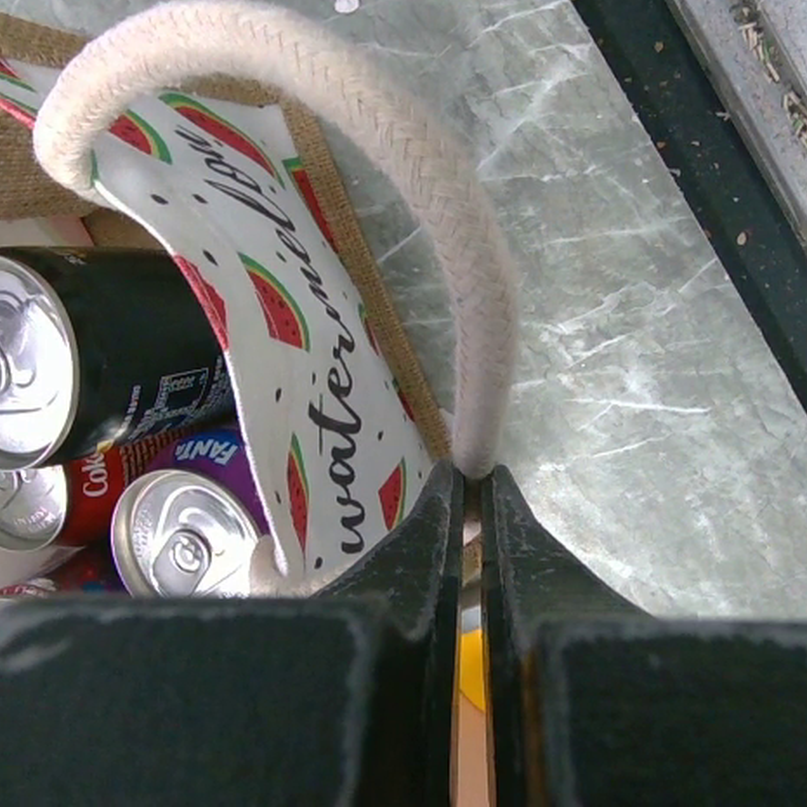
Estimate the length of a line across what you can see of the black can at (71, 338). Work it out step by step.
Actual size ≈ 5.1 cm
Edge pixels: (59, 248), (88, 453)
Apparent size = √((88 - 59)² + (453 - 248)²) = 207 px
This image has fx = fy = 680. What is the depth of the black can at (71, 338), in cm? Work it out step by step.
Distance = focal length × actual size / apparent size = 680 × 5.1 / 207 = 16.8 cm
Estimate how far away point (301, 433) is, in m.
0.167
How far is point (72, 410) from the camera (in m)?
0.158
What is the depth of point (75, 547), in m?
0.225
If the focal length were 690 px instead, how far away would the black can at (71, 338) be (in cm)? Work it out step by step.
Distance = focal length × actual size / apparent size = 690 × 5.1 / 207 = 17.0 cm
